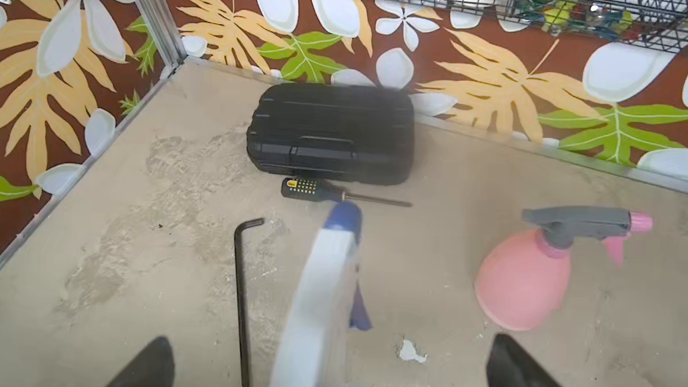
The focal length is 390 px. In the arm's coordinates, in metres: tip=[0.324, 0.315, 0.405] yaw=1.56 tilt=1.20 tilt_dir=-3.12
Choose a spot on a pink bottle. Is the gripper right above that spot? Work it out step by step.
Pink bottle: at (522, 278)
Spot straight below the gripper: (334, 377)
Gap right in the picture ≈ 0.172 m
Gap up in the picture ≈ 0.143 m
Picture right, in the arm's axes = (cos(yaw), sin(yaw)) = (cos(1.56), sin(1.56)) = (0.011, 1.000)
Picture up, in the arm's axes = (-sin(yaw), cos(yaw)) = (-1.000, 0.011)
Move = gap right * picture right + gap up * picture up = 0.172 * (0.011, 1.000) + 0.143 * (-1.000, 0.011) = (-0.141, 0.174) m
Target = tip + move = (0.324, 0.315) + (-0.141, 0.174) = (0.183, 0.489) m
Length of the move = sqrt((-0.141)^2 + 0.174^2) = 0.224 m
Lined up (within 0.02 m)? 0.224 >= 0.02, so no
